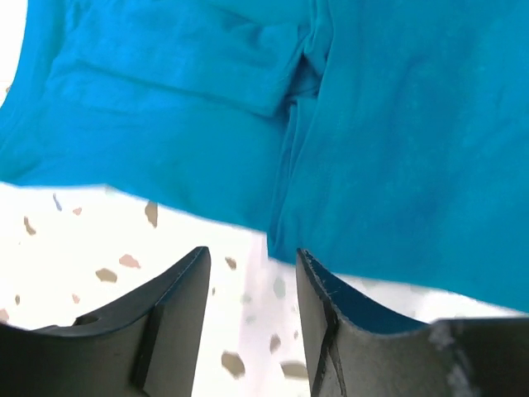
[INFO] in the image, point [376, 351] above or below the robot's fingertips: below
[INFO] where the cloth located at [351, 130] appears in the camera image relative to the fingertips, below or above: above
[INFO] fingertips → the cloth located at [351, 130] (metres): 0.091
